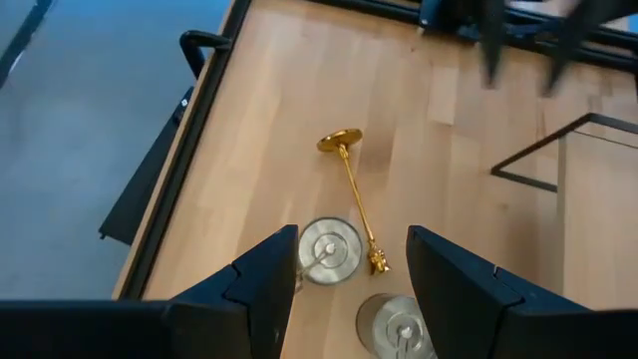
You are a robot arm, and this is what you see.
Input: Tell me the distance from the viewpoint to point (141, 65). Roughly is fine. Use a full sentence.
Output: From the lens, point (141, 65) is about 1.5 metres away.
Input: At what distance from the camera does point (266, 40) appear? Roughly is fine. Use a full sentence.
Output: The distance between the lens and point (266, 40) is 0.6 metres.
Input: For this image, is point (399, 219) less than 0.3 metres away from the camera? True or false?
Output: False.
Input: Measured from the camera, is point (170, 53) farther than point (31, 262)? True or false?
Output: True.
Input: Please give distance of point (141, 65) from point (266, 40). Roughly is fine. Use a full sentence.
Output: As the crow flies, point (141, 65) to point (266, 40) is 1.3 metres.
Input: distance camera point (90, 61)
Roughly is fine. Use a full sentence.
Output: Point (90, 61) is at a depth of 1.5 metres.
